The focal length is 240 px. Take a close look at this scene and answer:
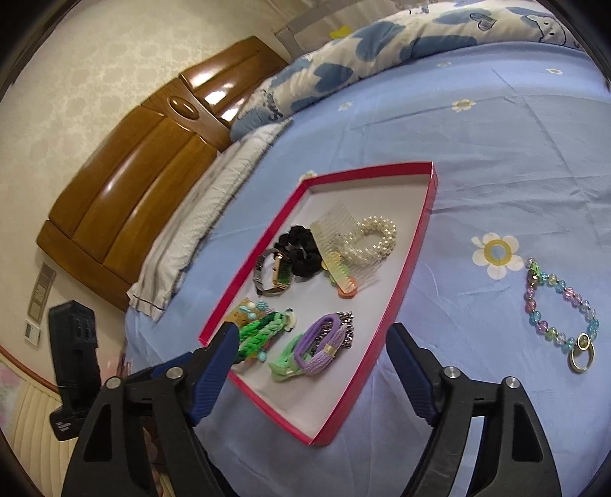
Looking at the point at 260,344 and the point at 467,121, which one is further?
the point at 467,121

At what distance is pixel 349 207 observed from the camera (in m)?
0.292

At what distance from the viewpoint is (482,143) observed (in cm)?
20.8

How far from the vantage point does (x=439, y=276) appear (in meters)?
0.171

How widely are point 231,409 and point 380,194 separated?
30.1cm

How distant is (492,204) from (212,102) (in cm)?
126.1

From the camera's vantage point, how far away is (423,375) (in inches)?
2.79

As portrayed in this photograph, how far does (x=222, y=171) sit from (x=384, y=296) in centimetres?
62.1

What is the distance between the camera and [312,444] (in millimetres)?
119

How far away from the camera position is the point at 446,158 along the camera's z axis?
0.771 feet

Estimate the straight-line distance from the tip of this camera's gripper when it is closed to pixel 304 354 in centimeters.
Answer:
6.0

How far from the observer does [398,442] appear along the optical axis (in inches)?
4.48

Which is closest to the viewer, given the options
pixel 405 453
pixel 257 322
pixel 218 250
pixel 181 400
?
pixel 181 400

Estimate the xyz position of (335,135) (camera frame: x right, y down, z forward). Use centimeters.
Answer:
(5.3, -27.1, 45.2)

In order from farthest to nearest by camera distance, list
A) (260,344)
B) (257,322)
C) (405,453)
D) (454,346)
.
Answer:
(257,322) > (260,344) > (454,346) > (405,453)

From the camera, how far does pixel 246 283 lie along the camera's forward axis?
31.0 cm

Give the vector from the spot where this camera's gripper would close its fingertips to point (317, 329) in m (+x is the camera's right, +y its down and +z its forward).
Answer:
(0.005, 0.018, 0.056)

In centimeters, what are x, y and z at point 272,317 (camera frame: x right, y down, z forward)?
(-3.9, 5.5, 23.2)

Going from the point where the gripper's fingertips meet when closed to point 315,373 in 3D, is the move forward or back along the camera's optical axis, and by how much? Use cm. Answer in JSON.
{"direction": "forward", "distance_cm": 4.0}

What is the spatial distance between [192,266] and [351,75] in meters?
0.772

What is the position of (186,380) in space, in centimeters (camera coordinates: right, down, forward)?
(-4.5, 4.2, 6.9)

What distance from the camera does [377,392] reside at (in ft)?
0.477

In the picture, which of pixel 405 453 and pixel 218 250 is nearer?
pixel 405 453

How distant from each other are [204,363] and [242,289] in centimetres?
23.2

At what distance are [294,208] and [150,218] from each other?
742 mm

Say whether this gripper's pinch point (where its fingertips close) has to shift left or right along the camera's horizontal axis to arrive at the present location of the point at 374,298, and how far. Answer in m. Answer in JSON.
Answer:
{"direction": "right", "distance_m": 0.054}

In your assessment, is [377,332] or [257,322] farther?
[257,322]
